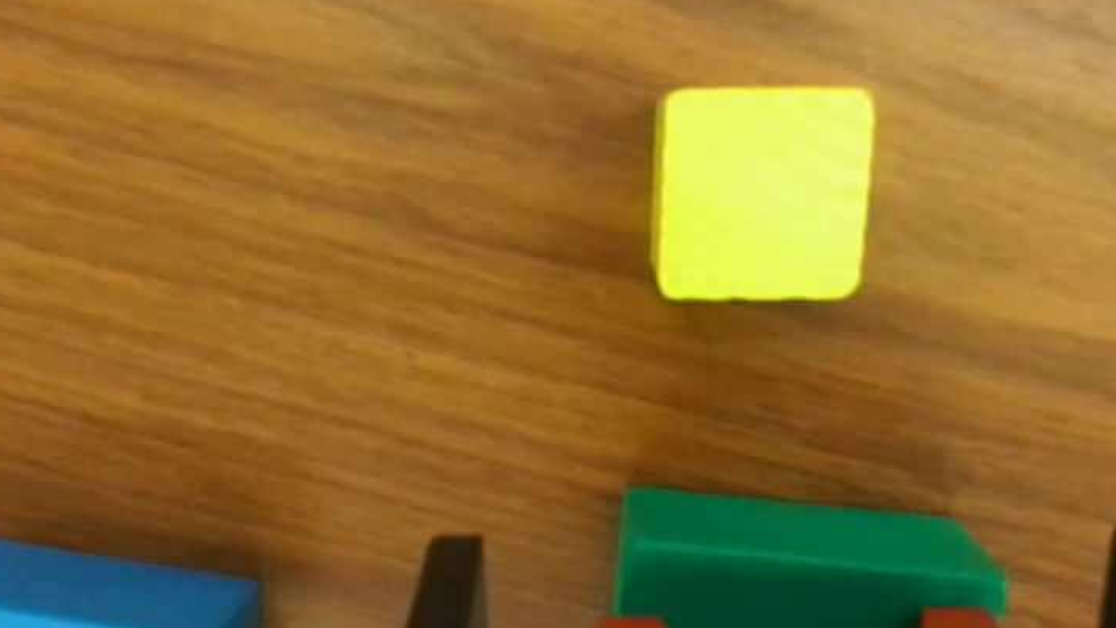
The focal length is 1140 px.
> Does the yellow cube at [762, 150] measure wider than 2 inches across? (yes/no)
no
